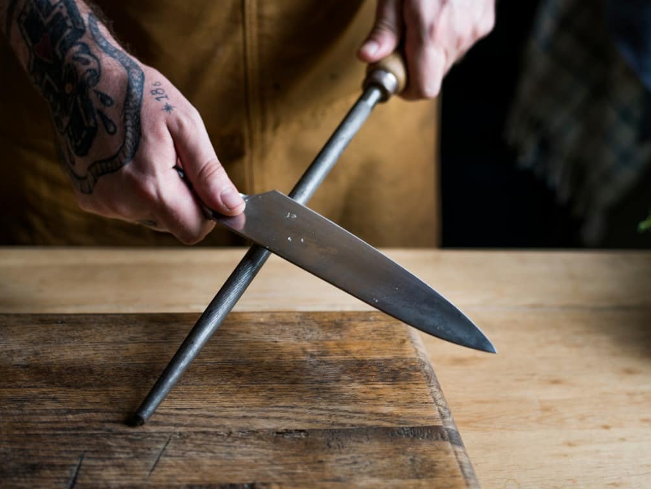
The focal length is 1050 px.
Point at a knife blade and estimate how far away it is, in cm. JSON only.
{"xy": [351, 265], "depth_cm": 62.4}
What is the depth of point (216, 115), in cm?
85.4
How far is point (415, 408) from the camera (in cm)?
61.5
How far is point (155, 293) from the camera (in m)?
0.77
